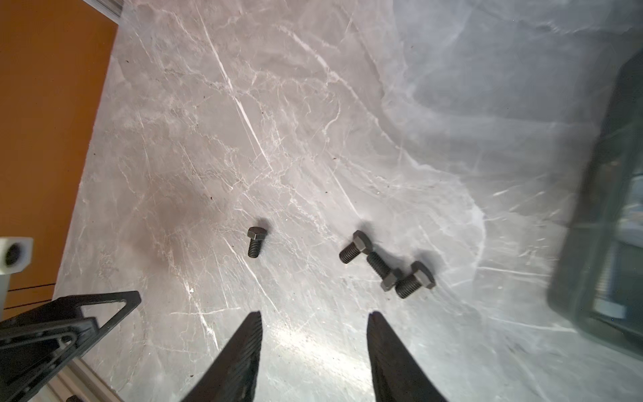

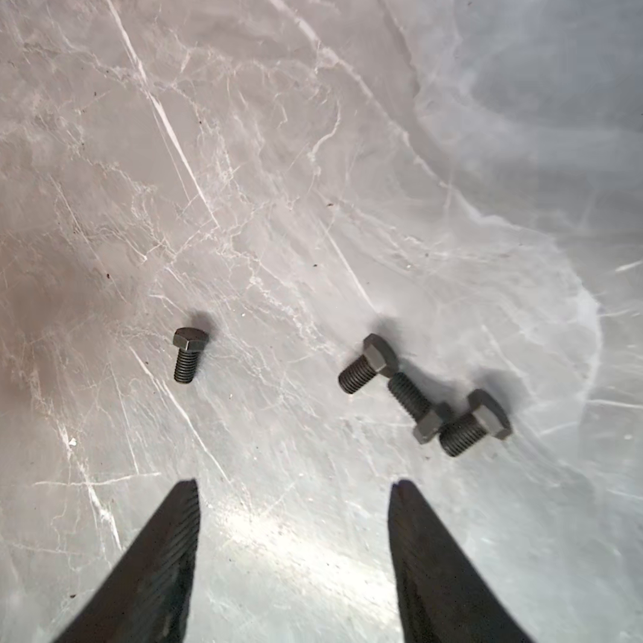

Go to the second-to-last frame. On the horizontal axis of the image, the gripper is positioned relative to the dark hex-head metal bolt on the left.
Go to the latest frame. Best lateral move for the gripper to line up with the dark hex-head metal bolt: right.
